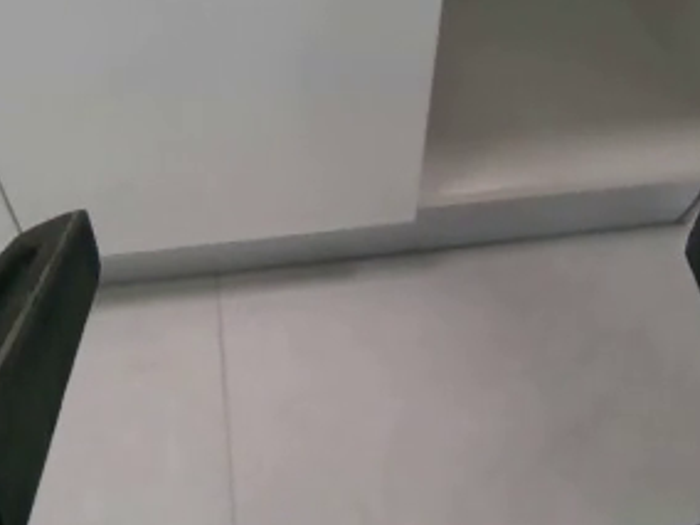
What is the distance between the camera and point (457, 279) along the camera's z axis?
0.929 m

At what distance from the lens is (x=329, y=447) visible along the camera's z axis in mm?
790

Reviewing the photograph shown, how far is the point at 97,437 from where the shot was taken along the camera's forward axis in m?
0.790

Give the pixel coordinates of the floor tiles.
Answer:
(366, 462)

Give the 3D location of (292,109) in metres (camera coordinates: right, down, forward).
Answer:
(-0.050, -0.132, 0.701)

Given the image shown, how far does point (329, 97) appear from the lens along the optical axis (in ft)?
2.293

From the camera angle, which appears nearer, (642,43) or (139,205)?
(139,205)

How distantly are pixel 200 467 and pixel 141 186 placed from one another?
27.4cm

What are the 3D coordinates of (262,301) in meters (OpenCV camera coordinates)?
(-0.098, 0.044, 0.899)

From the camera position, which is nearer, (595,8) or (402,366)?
(402,366)

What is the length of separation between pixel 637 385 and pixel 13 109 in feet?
2.164

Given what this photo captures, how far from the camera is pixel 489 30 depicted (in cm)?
103.8

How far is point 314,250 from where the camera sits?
3.040ft

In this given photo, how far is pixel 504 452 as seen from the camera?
79.3 cm

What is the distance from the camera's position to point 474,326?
89.0 cm

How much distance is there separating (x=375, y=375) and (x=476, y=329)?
0.129 m

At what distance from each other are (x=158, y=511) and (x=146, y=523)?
0.016 m
